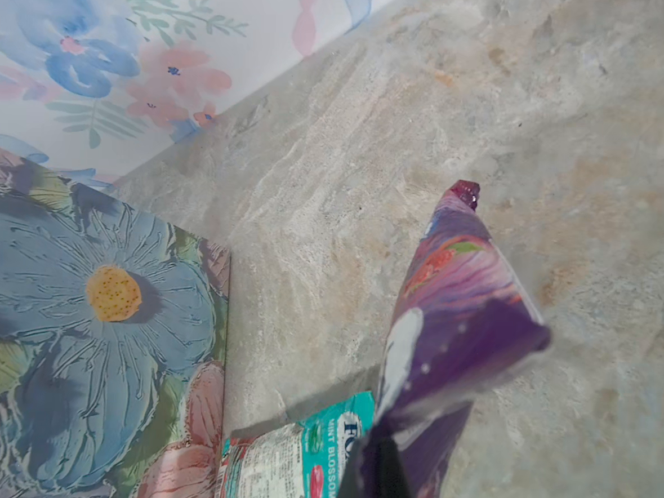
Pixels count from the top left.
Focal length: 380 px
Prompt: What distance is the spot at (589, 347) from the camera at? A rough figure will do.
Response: 20 cm, roughly.

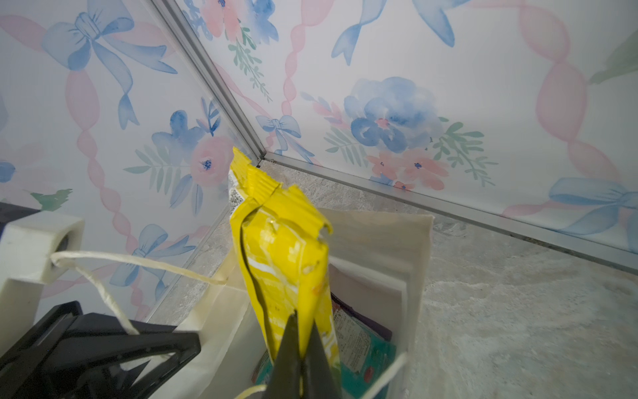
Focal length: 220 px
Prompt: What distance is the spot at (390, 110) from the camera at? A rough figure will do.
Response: 35 cm, roughly.

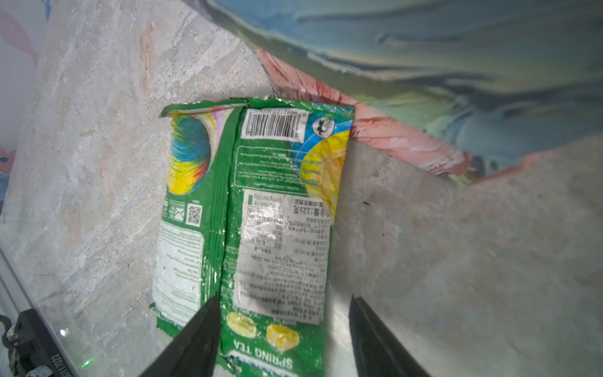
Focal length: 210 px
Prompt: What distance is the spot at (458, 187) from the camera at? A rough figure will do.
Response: 10 cm, roughly.

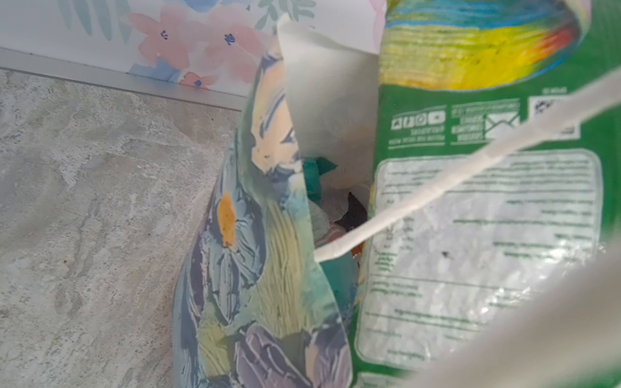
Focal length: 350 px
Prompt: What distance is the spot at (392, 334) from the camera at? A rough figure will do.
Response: 9 cm, roughly.

